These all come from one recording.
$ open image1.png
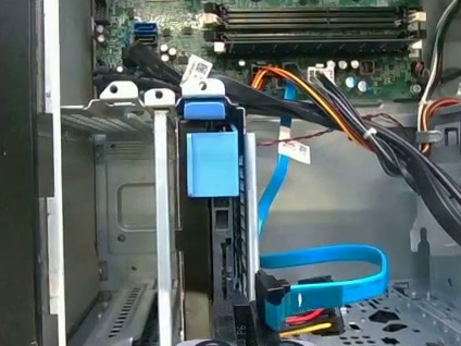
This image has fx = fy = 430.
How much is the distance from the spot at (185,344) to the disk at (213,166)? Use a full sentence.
A straight line from the spot at (185,344) to the disk at (213,166) would be 7.4 cm long.
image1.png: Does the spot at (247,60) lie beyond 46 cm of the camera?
Nope.
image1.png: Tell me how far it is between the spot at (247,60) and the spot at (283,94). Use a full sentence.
The spot at (283,94) lies at a distance from the spot at (247,60) of about 4.4 cm.
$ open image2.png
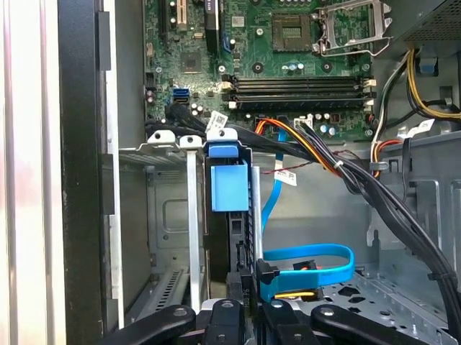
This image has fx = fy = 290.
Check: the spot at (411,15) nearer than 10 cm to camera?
Nope.
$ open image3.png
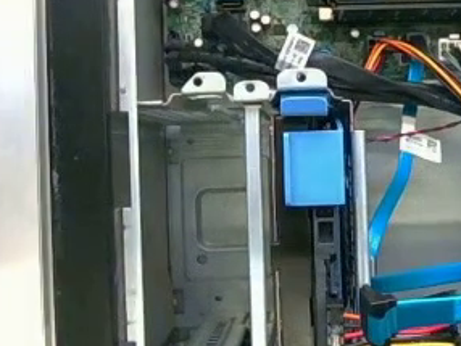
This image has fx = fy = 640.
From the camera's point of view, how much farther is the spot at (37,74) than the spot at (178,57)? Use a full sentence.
Behind the spot at (178,57), at a greater camera distance, sits the spot at (37,74), by 6.8 cm.
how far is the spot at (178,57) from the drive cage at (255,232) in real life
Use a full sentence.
The drive cage at (255,232) and the spot at (178,57) sit about 13.4 cm from each other.
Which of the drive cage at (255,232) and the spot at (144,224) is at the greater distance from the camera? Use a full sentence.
Out of the drive cage at (255,232) and the spot at (144,224), the one further from the camera is the spot at (144,224).
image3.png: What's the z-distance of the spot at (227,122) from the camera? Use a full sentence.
The distance from the camera to the spot at (227,122) is 37.6 cm.
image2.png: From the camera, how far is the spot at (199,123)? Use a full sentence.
The spot at (199,123) appears at a camera distance of 23.8 cm.
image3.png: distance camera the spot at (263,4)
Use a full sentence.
In camera coordinates, the spot at (263,4) has a depth of 36.0 cm.
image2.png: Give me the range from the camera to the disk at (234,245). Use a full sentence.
The photo places the disk at (234,245) at a depth of 16.5 cm.
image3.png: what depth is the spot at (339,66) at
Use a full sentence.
From the look of it, the spot at (339,66) is 29.1 cm from the camera.
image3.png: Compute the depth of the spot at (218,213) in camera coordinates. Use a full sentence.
Seen from the camera, the spot at (218,213) lies at a depth of 38.3 cm.
